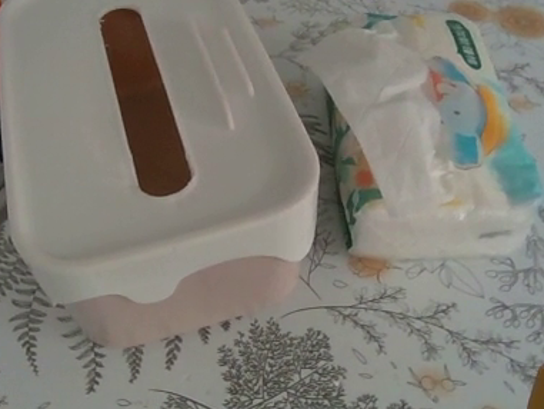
The range from the camera to the point at x=22, y=209 is 21.4 cm.
The range from the camera to the point at x=277, y=373 is 27.0 cm.
The range from the camera to the white slotted box at x=154, y=129 is 25.0 cm.
The range from the camera to the point at x=451, y=272 is 30.4 cm.
The range from the camera to the point at x=513, y=321 is 28.8 cm.
The range from the camera to the point at x=69, y=0 is 29.8 cm.
